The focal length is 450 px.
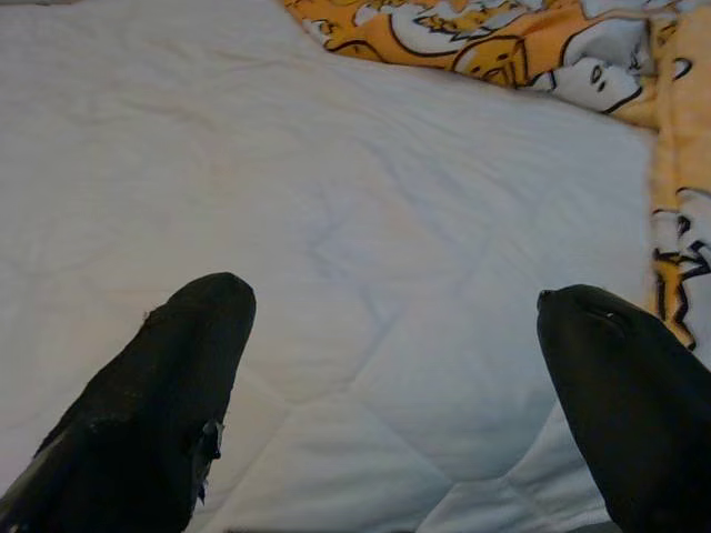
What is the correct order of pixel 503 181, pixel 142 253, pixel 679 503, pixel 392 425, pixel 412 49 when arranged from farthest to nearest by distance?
pixel 412 49, pixel 503 181, pixel 142 253, pixel 392 425, pixel 679 503

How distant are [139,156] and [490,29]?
471 mm

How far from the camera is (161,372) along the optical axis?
2.55 inches

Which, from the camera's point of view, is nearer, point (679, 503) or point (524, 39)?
point (679, 503)

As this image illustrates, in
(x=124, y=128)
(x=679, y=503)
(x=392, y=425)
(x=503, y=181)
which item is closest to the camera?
(x=679, y=503)

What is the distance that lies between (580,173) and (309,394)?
346mm

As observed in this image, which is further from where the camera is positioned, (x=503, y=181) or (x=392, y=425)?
(x=503, y=181)

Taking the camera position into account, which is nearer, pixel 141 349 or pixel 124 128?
pixel 141 349

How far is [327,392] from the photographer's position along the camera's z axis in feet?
1.00

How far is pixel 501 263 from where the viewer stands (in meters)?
0.37

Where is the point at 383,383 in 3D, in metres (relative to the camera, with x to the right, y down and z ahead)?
(0.017, 0.077, 0.309)

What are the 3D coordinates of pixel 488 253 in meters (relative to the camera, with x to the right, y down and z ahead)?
(0.107, -0.013, 0.382)

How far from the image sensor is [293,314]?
341mm

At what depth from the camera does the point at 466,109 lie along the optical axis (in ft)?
1.87

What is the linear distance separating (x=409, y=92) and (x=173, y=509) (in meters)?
0.61

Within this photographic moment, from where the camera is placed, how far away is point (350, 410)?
0.30 m

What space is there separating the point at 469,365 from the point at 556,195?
0.688 ft

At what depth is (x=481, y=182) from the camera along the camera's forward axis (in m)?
0.45

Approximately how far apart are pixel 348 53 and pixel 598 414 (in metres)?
0.73

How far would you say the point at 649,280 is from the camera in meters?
0.35

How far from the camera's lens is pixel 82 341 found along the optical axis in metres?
0.33

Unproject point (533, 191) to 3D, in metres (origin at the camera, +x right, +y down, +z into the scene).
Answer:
(0.168, -0.075, 0.441)

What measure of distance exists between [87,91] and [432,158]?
50.9cm
